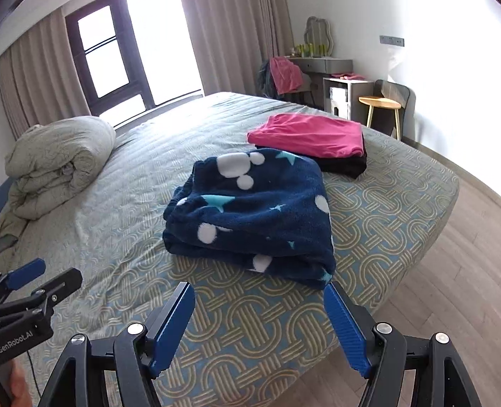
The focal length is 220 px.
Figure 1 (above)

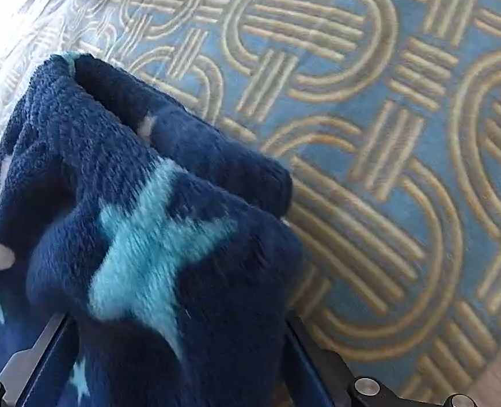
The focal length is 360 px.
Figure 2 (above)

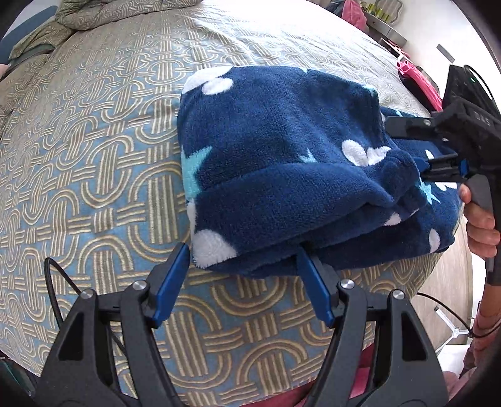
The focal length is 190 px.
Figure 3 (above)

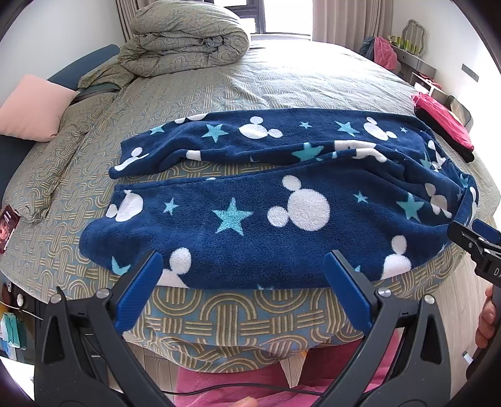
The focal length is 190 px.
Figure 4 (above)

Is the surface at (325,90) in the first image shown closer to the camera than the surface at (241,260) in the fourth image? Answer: no
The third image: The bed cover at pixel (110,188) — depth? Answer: ~6.2 inches
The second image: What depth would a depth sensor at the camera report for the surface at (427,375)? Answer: ~3.3 inches
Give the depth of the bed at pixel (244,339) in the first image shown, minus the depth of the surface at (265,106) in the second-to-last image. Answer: 3.8 inches
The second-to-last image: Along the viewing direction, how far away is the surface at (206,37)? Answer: ~11.9 inches
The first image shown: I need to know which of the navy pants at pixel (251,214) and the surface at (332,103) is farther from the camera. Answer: the surface at (332,103)
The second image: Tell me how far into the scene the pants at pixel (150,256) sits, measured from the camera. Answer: ~3.3 inches
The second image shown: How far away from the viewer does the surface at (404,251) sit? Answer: ~3.8 inches
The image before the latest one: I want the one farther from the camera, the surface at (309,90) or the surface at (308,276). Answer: the surface at (309,90)
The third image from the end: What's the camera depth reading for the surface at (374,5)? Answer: ~4.6 inches
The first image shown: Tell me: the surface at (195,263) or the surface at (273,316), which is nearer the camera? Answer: the surface at (273,316)
